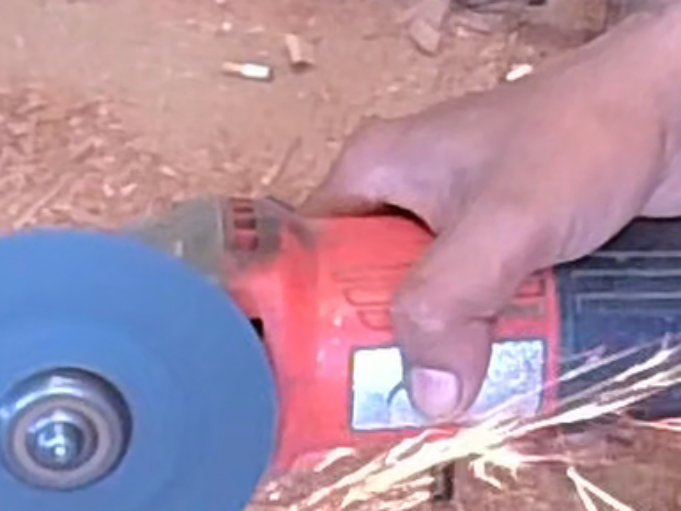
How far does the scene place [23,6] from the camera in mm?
1055

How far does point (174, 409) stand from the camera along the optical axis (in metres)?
0.29

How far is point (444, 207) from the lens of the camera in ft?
1.06

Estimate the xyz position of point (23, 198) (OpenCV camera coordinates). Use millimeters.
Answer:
(-223, -41, 920)

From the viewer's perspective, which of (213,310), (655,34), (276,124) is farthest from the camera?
(276,124)

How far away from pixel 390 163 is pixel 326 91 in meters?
0.62

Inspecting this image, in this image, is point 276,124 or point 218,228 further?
point 276,124

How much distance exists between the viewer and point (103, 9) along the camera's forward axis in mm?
1047

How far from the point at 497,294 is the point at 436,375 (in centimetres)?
2.5

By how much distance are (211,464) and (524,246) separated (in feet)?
0.29

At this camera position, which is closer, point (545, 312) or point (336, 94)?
point (545, 312)

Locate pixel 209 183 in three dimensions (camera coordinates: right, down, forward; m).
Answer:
(-0.093, -0.052, 0.917)

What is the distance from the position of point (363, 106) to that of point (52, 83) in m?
0.24

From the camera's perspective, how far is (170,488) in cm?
30.1

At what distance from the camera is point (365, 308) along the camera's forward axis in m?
0.31

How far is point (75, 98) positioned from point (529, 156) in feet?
2.38

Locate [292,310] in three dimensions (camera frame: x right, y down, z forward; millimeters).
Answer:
(-11, 13, 308)

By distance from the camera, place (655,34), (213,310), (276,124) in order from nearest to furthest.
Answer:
(213,310)
(655,34)
(276,124)

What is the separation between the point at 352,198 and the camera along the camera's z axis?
13.79 inches

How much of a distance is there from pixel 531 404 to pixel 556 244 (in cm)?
4.3

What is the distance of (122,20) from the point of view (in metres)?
1.03

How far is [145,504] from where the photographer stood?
30.1cm

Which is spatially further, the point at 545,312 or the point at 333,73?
the point at 333,73
